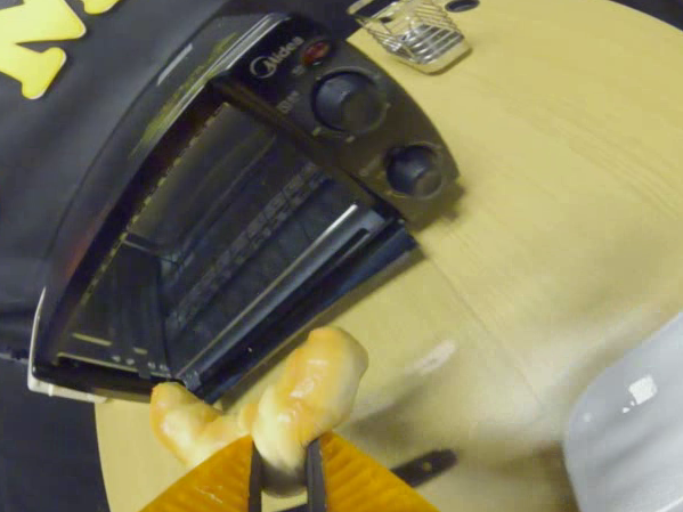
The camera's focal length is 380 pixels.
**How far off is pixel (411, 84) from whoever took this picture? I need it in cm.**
36.6

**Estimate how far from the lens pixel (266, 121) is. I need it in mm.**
178

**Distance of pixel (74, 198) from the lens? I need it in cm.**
57.8

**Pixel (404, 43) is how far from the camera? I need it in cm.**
32.8

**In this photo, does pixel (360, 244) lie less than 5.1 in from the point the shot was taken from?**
No

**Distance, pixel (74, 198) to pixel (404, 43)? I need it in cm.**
65.4

